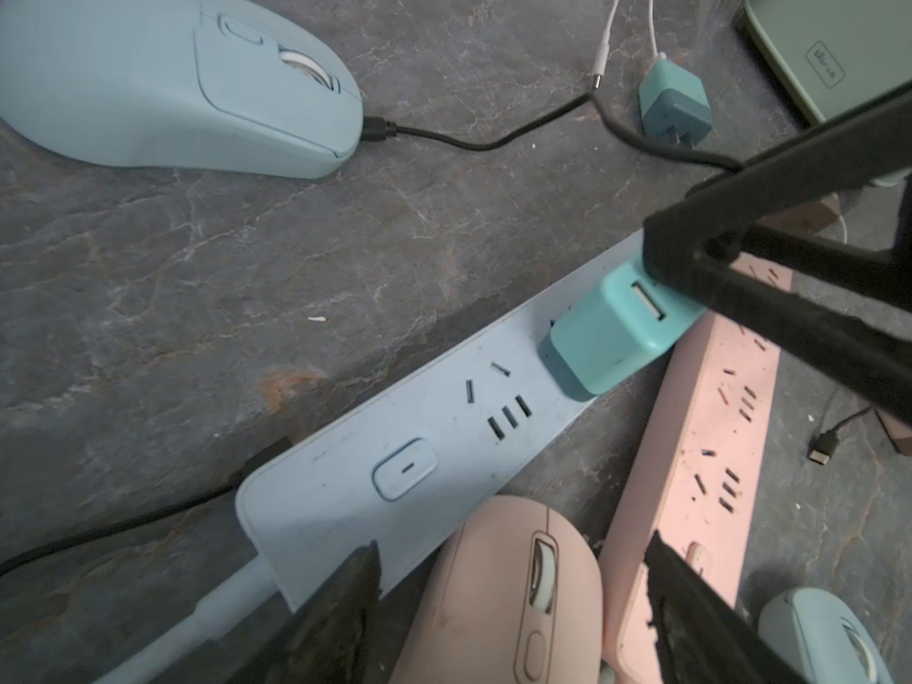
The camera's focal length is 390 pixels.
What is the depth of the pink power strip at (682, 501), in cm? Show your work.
Real size ≈ 5.3 cm
Edges: (624, 490), (751, 514)
Apparent size = √((751 - 624)² + (514 - 490)²) = 129 px
Distance = focal length · real size / apparent size = 390 · 5.3 / 129 = 16.0 cm
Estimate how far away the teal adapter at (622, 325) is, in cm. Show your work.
Real size ≈ 2.4 cm
Edges: (591, 292), (654, 359)
Apparent size = √((654 - 591)² + (359 - 292)²) = 92 px
Distance = focal length · real size / apparent size = 390 · 2.4 / 92 = 10.2 cm
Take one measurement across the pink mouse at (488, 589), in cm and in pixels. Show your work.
Real size ≈ 5.8 cm
Edges: (425, 589), (602, 589)
Apparent size = 602 - 425 = 177 px
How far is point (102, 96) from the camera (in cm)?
11.4
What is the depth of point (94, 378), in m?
0.113
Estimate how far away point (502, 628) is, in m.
0.106
